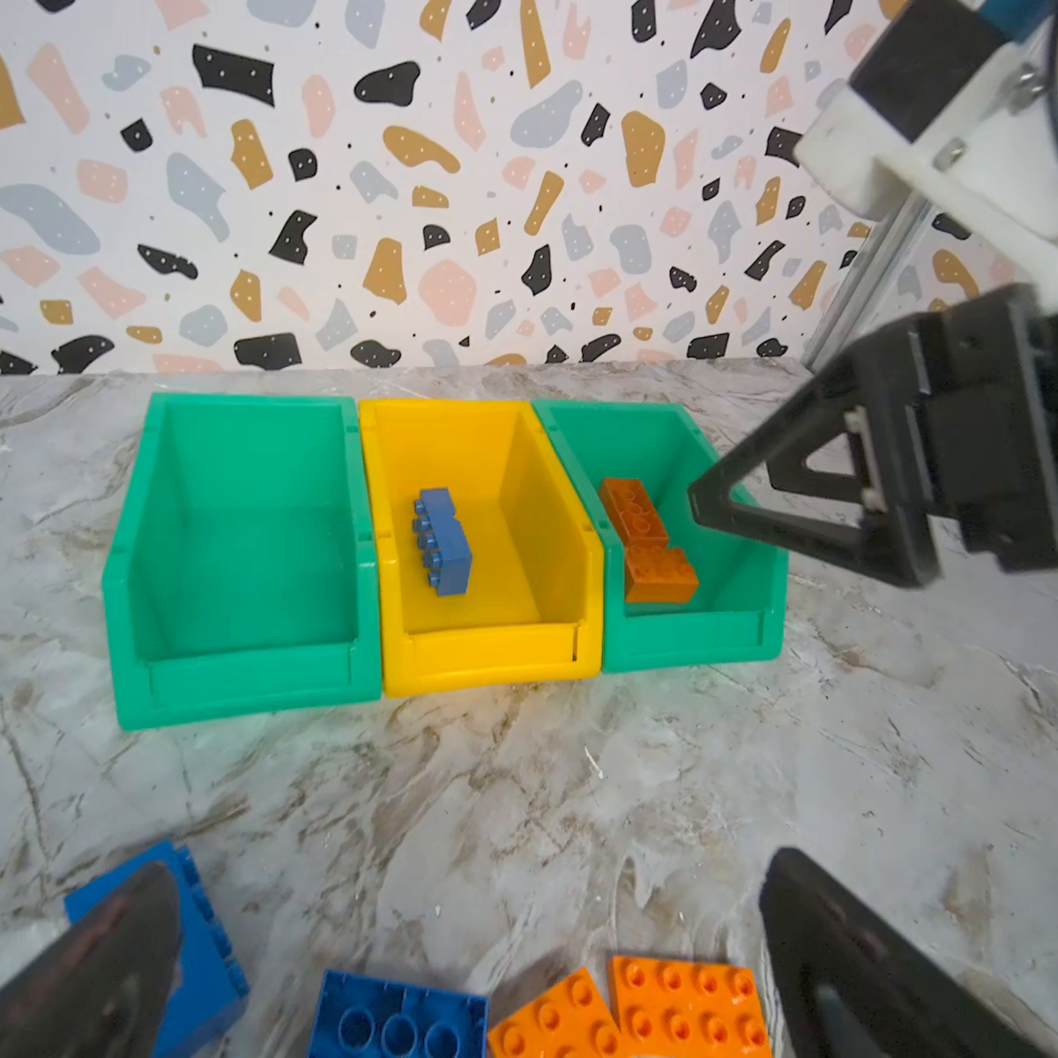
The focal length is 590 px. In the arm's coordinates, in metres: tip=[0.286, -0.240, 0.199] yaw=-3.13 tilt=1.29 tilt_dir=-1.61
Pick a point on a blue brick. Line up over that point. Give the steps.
Blue brick: at (398, 1017)
Where the gripper would land: below the picture
Gap right in the picture ≈ 0.004 m
Gap up in the picture ≈ 0.014 m
Picture right, in the arm's axes = (cos(yaw), sin(yaw)) = (cos(-3.13), sin(-3.13)) = (-1.000, -0.012)
Picture up, in the arm's axes = (-sin(yaw), cos(yaw)) = (0.012, -1.000)
Move = gap right * picture right + gap up * picture up = 0.004 * (-1.000, -0.012) + 0.014 * (0.012, -1.000) = (-0.004, -0.014) m
Target = tip + move = (0.286, -0.240) + (-0.004, -0.014) = (0.282, -0.254) m
Length of the move = sqrt((-0.004)^2 + (-0.014)^2) = 0.015 m
Already lined up (within 0.02 m)? 0.015 < 0.02, so yes
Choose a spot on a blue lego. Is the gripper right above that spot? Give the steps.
Blue lego: at (444, 540)
Where the gripper would land: below the picture
Gap right in the picture ≈ 0.012 m
Gap up in the picture ≈ 0.239 m
Picture right, in the arm's axes = (cos(yaw), sin(yaw)) = (cos(-3.13), sin(-3.13)) = (-1.000, -0.012)
Picture up, in the arm's axes = (-sin(yaw), cos(yaw)) = (0.012, -1.000)
Move = gap right * picture right + gap up * picture up = 0.012 * (-1.000, -0.012) + 0.239 * (0.012, -1.000) = (-0.009, -0.239) m
Target = tip + move = (0.286, -0.240) + (-0.009, -0.239) = (0.277, -0.479) m
Length of the move = sqrt((-0.009)^2 + (-0.239)^2) = 0.239 m
Lined up (within 0.02 m)? 0.239 >= 0.02, so no
